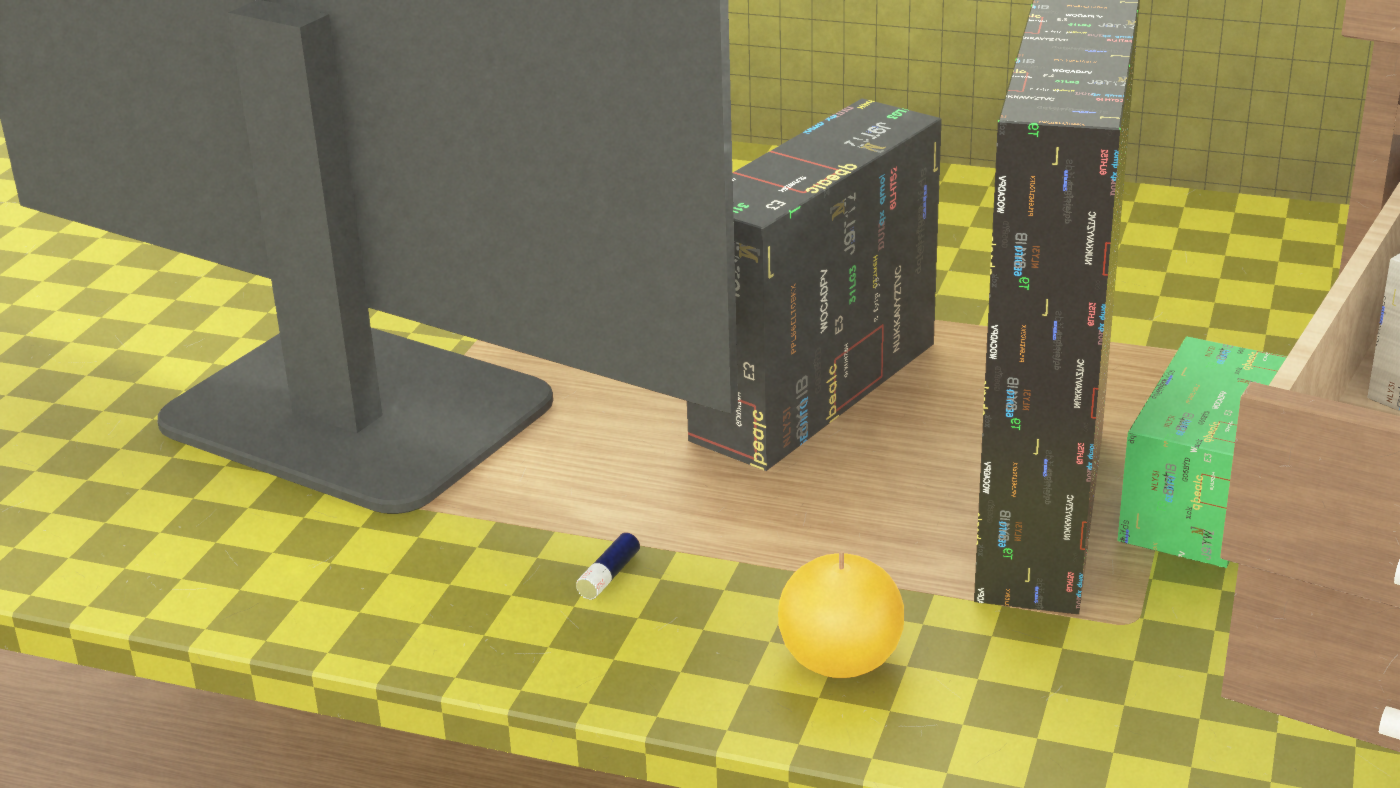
**What's the z-distance of the monitor at [400, 205] from the camera?**
I'd estimate 1.17 metres.

**the battery at [607, 566] further than 0.67 metres from cam**
Yes

**Guess how far the box at [1052, 299] is from the lens.**
0.98 metres.

**From where this photo was taken, how far away is the spot at [488, 189]?**
Looks like 1.12 metres.

**In three-dimensional space, how far apart are the box at [1052, 299] and the battery at [607, 566]?**
About 0.30 metres.

**Guess how far the spot at [511, 372] is from the lens.**
Estimated at 1.30 metres.

**Estimate how far from the lens the spot at [857, 363] is.**
It's roughly 1.26 metres from the lens.

**Compute the depth of the spot at [175, 410] in camera coordinates.**
I'd estimate 1.28 metres.

